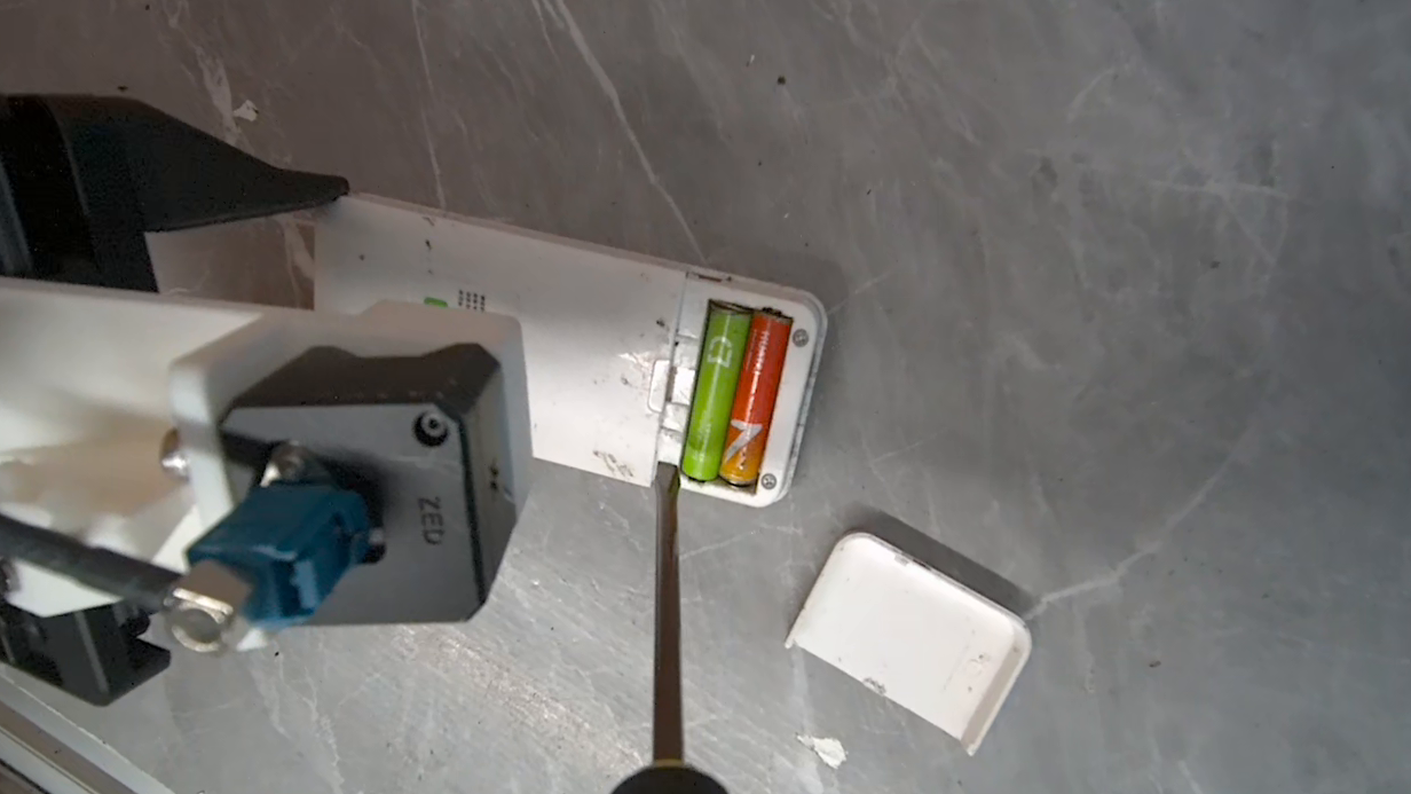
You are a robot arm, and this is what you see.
### Estimate the loose cover located at column 911, row 636's real width, not how big it looks in the image. Give it in cm. Leave out the unit.
3.6

### What's the camera's distance to the loose cover located at column 911, row 636 (cm)? Leave out the unit.
21.2

### Please tell me how long the loose cover located at column 911, row 636 is. Give it in cm. Leave out the unit.
5.8

### At what distance from the camera does the white remote located at column 548, row 332 appear (cm)? Leave out the unit.
20.2

### What is the distance between the camera and the grey table located at column 1263, row 273 (cm)? Leave out the unit.
19.5

